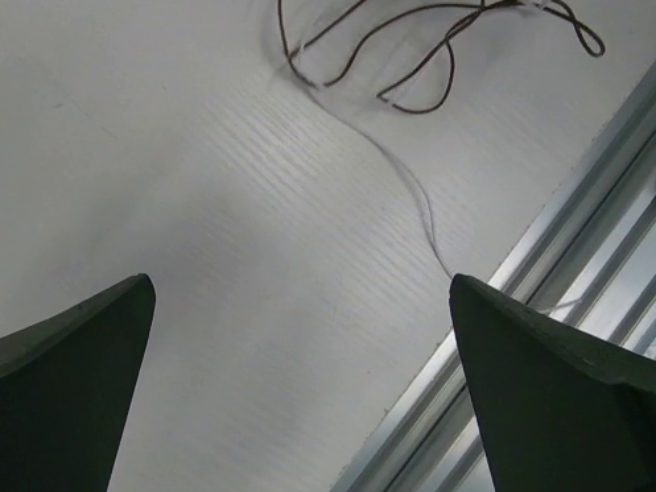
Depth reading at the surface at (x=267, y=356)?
Around 10.2 in.
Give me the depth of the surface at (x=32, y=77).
Around 8.9 in.
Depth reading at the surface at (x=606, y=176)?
Around 11.5 in.
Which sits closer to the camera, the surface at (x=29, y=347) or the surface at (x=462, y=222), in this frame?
The surface at (x=29, y=347).
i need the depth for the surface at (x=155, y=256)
Around 9.6 in.
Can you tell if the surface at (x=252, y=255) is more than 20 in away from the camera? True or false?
False.
